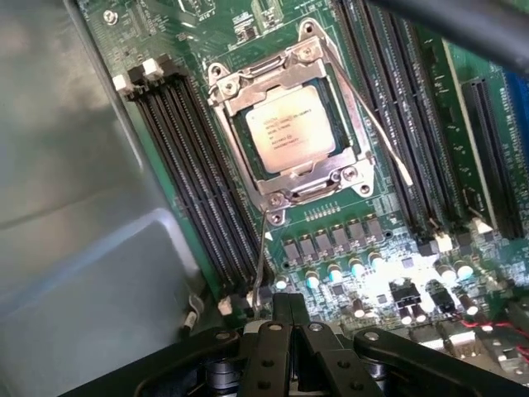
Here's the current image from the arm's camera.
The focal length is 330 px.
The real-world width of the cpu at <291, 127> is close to 0.043 m.
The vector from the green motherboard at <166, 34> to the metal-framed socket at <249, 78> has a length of 0.056 m.
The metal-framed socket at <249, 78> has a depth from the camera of 0.181 m.
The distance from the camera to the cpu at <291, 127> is 0.181 m.
